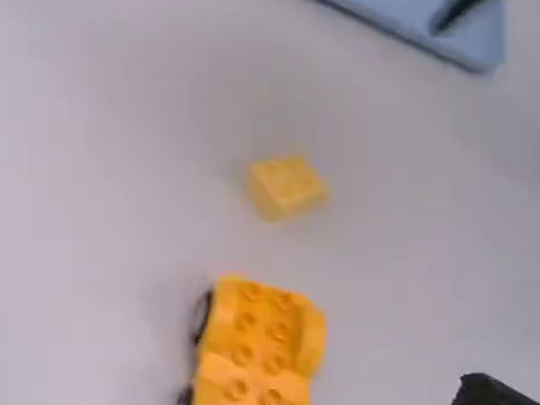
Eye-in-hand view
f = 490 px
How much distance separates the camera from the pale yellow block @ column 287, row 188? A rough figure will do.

28 centimeters

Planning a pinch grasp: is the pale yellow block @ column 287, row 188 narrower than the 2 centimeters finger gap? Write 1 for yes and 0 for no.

0

